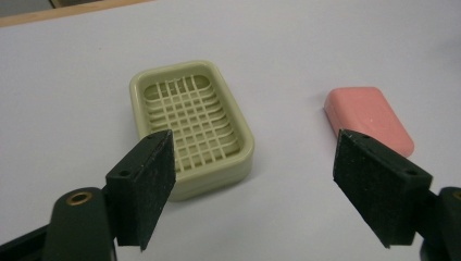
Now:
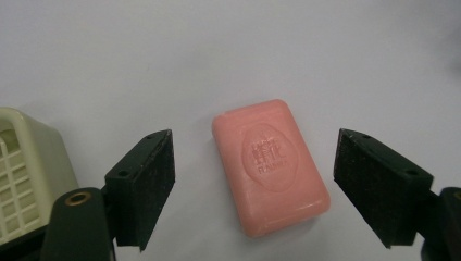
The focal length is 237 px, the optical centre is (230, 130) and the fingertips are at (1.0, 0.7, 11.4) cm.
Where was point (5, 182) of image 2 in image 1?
[200, 109]
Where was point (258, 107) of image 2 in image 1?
[362, 88]
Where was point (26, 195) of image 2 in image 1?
[223, 127]
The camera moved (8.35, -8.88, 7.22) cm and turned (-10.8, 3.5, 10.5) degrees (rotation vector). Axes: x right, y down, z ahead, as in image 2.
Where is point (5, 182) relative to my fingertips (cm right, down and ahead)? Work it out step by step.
Same point in image 1: (200, 109)
Lens distortion: small
Without the rotation = (200, 109) rotated by (10.8, -3.5, -10.5) degrees = (176, 70)
Parallax in x = 176 - 5 = 171 px
Pixels from centre = 176 - 230 = -54 px
Depth = (focal length * move right - pixels from centre * move ahead) / parallax = (237 * 8.35 - (-54) * 7.22) / 171 = (1978.95 - (-389.88)) / 171 = 2368.83 / 171 = 13.9 cm
Right of the camera = (x - centre x) * depth / focal length = (5 - 230) * 13.9 / 237 = -13.2 cm
Down from the camera = (y - centre y) * depth / focal length = (182 - 130) * 13.9 / 237 = 3.0 cm
From the fingertips = (right, down, depth) - fingertips = (-13.2, 3.0, 13.9) - (1.0, 0.7, 11.4) = (-14.2, 2.3, 2.5) cm
Would closing now pinch that exact spot? no
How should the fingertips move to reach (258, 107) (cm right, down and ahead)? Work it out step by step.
Same point in image 1: (362, 88)
Lens distortion: small
Without the rotation = (362, 88) rotated by (10.8, -3.5, -10.5) degrees = (337, 19)
Parallax in y = 19 - 107 = -88 px
Pixels from centre = 19 - 130 = -111 px
Depth = (focal length * move down - pixels from centre * move ahead) / parallax = (237 * (-8.88) - (-111) * 7.22) / (-88) = (-2104.56 - (-801.42)) / (-88) = -1303.14 / (-88) = 14.8 cm
Right of the camera = (x - centre x) * depth / focal length = (258 - 230) * 14.8 / 237 = 1.7 cm
Down from the camera = (y - centre y) * depth / focal length = (107 - 130) * 14.8 / 237 = -1.4 cm
From the fingertips = (right, down, depth) - fingertips = (1.7, -1.4, 14.8) - (1.0, 0.7, 11.4) = (0.7, -2.1, 3.4) cm
Would closing now pinch that exact spot? no
